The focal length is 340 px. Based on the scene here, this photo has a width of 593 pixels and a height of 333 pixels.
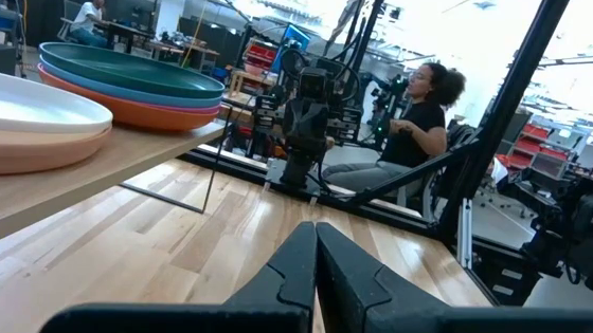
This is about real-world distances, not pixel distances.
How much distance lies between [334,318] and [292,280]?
2.0 cm

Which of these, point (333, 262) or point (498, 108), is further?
point (498, 108)

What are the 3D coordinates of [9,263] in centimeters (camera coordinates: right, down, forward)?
(-28.4, 9.6, 32.3)

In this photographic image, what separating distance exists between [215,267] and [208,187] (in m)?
0.267

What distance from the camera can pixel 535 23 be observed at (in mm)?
684

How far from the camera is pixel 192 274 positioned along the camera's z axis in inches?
15.72

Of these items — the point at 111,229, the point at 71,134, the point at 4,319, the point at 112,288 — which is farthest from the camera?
the point at 111,229

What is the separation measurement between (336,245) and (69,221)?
45.0 cm

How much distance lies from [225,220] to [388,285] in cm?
51.4

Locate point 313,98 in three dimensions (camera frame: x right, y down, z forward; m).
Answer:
(0.030, -0.120, 0.613)

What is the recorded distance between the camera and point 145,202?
1.743ft

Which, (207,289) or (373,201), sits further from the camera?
(373,201)

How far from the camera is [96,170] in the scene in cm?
24.2

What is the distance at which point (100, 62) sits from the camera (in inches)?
16.54

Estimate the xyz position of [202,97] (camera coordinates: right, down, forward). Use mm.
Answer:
(-101, -74, 369)

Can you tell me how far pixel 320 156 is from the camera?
752 millimetres

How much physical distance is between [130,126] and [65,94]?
7.3 centimetres

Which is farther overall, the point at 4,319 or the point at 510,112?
the point at 510,112

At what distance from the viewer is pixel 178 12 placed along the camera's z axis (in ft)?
15.261

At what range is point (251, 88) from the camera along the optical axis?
94.89 inches

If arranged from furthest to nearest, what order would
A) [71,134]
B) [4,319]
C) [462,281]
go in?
[462,281] → [4,319] → [71,134]

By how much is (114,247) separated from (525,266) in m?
0.881

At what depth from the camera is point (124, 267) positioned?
0.372 m
